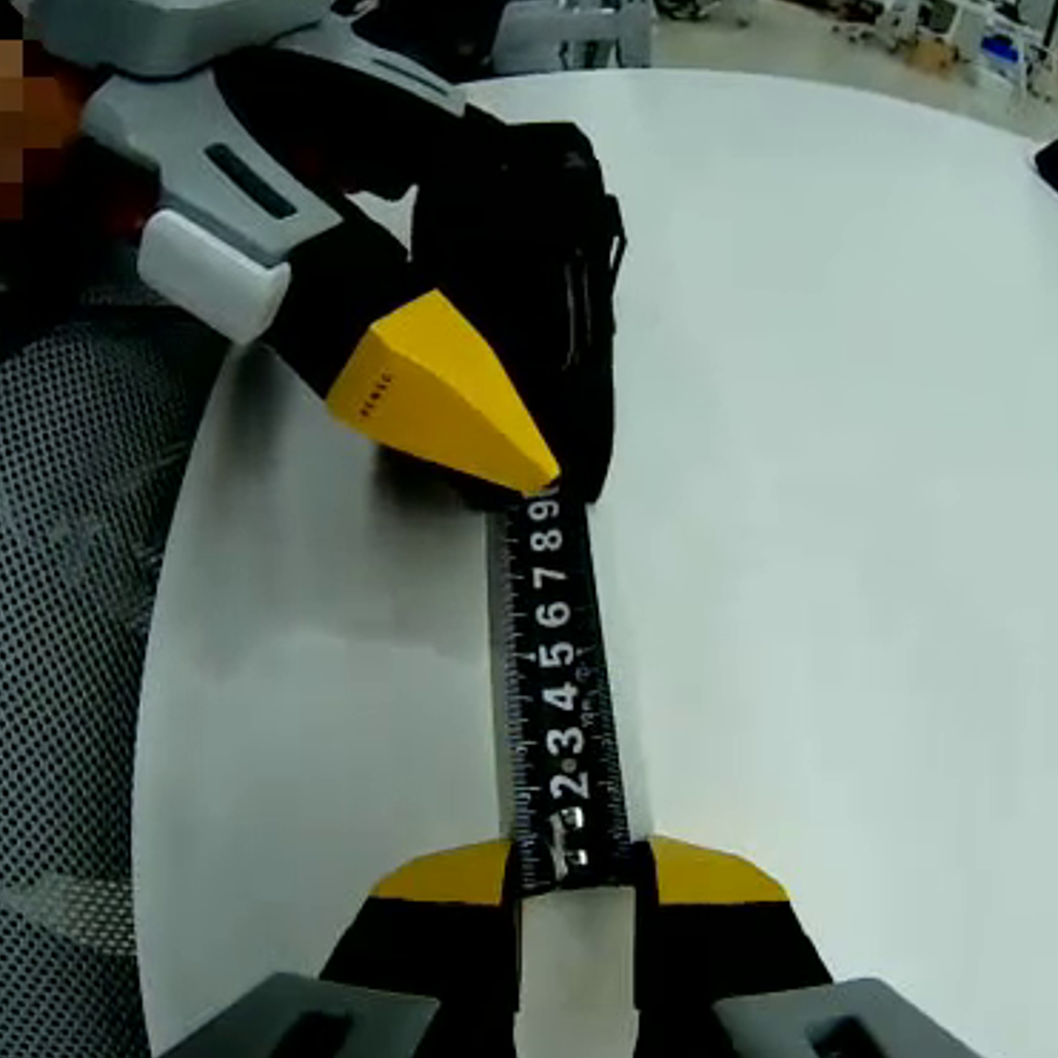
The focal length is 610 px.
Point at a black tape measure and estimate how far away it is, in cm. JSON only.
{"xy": [568, 828], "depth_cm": 10.6}
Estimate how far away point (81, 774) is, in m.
0.14
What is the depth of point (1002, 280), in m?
0.23
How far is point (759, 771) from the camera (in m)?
0.14
